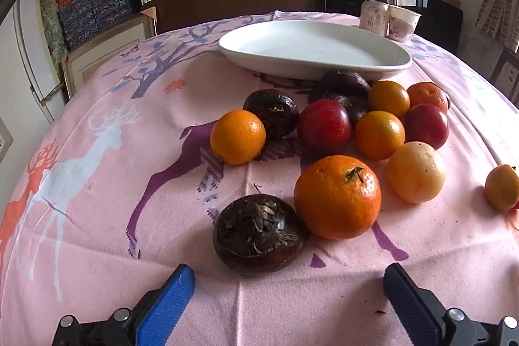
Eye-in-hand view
- If the large orange at pixel [337, 195] stays put and the dark fruit at pixel [259, 233] is nudged so they separate, which way is the dark fruit at pixel [259, 233] nudged, right or left, as the camera sees it?
- left
- If a person described the large orange at pixel [337, 195] as being to the left of the small orange fruit at pixel [238, 134] here, did they get it right?
- no
